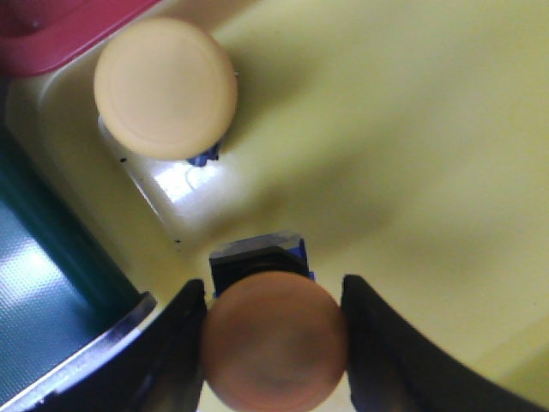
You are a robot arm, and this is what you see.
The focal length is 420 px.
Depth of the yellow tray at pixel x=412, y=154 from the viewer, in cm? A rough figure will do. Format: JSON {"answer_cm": 20}
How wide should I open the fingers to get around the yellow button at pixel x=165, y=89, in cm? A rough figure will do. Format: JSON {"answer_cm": 4}
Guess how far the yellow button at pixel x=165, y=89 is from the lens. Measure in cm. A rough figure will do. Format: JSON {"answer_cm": 12}
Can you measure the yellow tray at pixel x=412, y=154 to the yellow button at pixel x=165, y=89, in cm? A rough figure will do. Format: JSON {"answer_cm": 13}
